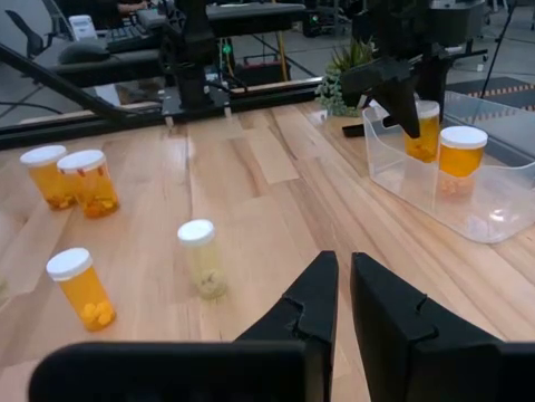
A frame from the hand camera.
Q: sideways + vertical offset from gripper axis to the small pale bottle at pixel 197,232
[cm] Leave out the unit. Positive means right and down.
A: [-9.8, 6.2]
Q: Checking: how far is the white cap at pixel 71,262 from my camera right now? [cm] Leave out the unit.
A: 24.9
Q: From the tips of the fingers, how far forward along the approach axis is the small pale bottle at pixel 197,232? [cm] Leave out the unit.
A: 15.2
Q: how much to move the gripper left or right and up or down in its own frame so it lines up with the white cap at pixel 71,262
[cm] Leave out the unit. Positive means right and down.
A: [-17.9, 7.1]
